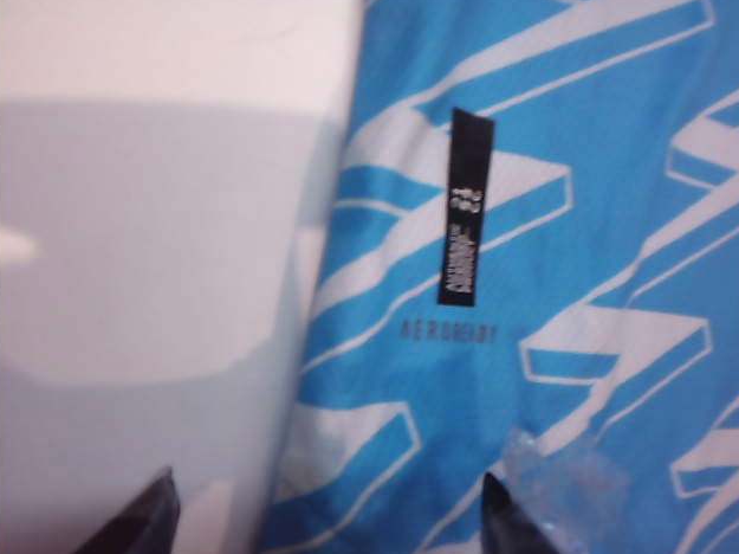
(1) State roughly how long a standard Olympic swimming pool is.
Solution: A standard Olympic swimming pool is 50 metres long.
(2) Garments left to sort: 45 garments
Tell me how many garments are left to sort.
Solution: There are 45 garments left to sort.
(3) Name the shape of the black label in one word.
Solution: Rectangular
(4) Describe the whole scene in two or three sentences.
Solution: A blue piece of fabric with a bold white angular pattern fills the right side of the view, with a narrow black label and some dark printed lettering on it. A smooth pale surface takes up the left side. Two dark gripper tips show at the bottom, with a bit of clear, crinkled plastic near the right one.
(5) Depth estimate for the surface at x=383, y=159, please. I need it in millimeters. Number only.
Solution: 127
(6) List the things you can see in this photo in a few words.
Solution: Patterned fabric, a label, clear plastic, a pale surface, gripper tips.
(7) What's the depth to the jersey at x=548, y=290 in millimeters? Number only.
Solution: 158
